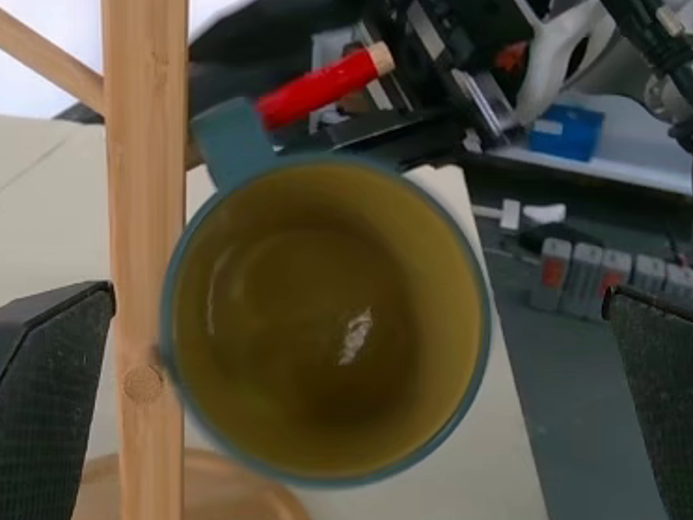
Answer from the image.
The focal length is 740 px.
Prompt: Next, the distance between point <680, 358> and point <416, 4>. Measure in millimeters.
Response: I get 171 mm.

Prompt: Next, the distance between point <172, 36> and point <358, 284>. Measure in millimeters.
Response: I get 86 mm.

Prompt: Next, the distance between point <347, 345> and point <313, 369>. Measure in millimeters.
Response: I get 12 mm.

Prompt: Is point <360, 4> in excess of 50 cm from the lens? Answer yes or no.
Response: No

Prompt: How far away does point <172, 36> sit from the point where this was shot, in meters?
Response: Somewhere near 0.180 m.

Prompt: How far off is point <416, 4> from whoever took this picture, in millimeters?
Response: 230 mm from the camera.

